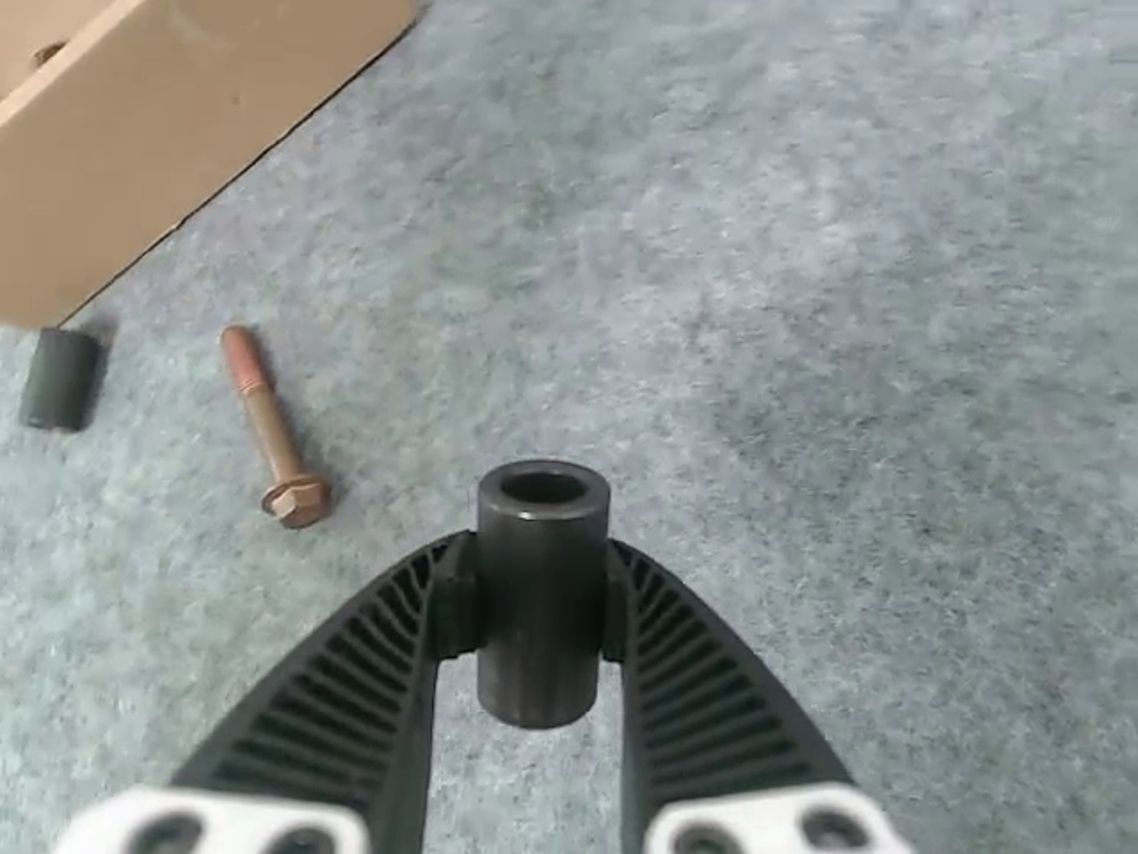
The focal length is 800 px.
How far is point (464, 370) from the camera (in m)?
0.246
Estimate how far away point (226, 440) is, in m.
0.263
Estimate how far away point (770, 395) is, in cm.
21.9
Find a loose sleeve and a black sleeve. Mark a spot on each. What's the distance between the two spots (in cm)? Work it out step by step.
Loose sleeve: pixel (59, 378), depth ~ 27.2 cm
Black sleeve: pixel (539, 598), depth ~ 10.4 cm
Gap across the image ~ 17.6 cm
Depth gap = 27.2 - 10.4 = 16.8 cm
Total distance = sqrt(gap across the image**2 + depth gap**2) = sqrt(17.6**2 + 16.8**2) = 24.3 cm
